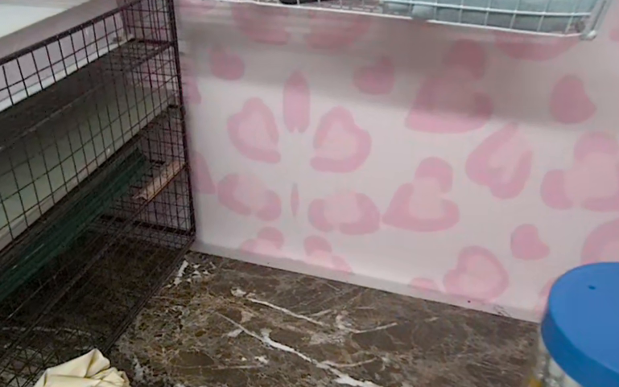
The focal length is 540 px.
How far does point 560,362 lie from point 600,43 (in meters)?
0.32

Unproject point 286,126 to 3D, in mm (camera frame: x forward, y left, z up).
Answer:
(553, 26, 59)

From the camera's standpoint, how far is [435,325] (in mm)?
509

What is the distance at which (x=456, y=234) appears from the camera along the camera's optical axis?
0.55 metres

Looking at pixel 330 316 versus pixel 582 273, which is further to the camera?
pixel 330 316

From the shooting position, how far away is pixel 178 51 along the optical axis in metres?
0.53

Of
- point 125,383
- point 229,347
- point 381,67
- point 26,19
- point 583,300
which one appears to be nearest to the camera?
point 583,300

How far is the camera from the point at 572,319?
217mm

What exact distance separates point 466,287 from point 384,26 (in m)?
0.25

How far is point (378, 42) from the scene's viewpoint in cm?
50.0

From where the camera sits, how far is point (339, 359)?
0.47 m

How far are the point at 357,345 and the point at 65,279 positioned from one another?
12.44 inches

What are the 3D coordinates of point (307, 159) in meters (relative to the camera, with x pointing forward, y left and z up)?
(0.561, 0.005, 0.029)

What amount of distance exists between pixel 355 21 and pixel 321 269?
0.753 feet

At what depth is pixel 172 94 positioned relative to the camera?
1.784 feet

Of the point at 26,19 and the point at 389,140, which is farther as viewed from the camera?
the point at 389,140

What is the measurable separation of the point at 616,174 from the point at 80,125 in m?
0.46

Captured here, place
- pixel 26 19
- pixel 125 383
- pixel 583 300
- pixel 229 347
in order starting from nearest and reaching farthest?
pixel 583 300 < pixel 125 383 < pixel 26 19 < pixel 229 347

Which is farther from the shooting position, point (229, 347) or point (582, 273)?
point (229, 347)

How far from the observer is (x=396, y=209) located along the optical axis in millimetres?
556

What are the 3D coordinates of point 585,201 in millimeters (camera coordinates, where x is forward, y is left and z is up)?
(506, -238, -11)

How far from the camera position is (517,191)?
51.7cm

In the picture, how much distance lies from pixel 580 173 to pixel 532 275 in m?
0.10
